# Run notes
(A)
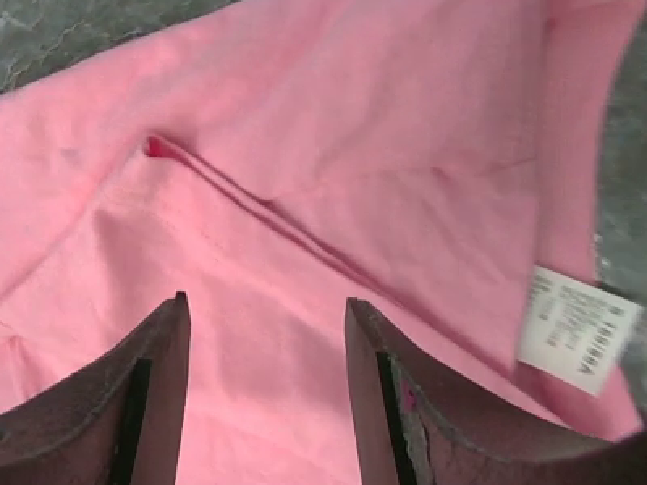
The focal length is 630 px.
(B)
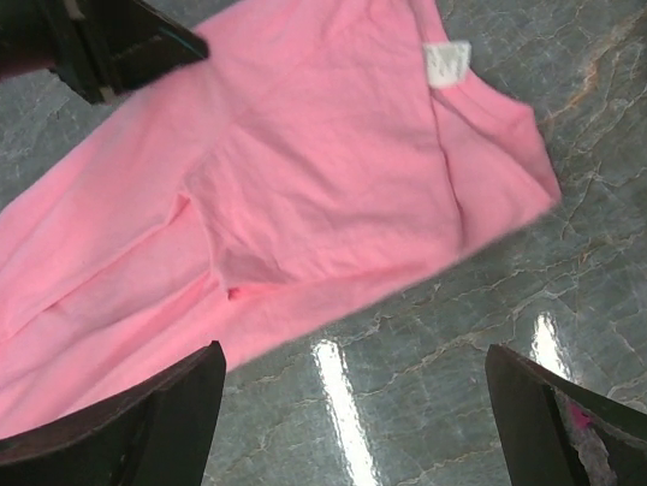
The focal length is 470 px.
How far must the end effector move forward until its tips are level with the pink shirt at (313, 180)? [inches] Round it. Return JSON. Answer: {"estimate_in": 8}
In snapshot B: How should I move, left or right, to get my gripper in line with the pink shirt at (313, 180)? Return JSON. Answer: {"estimate": "left"}
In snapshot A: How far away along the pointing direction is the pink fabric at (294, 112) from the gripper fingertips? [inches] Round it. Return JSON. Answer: {"estimate_in": 3}
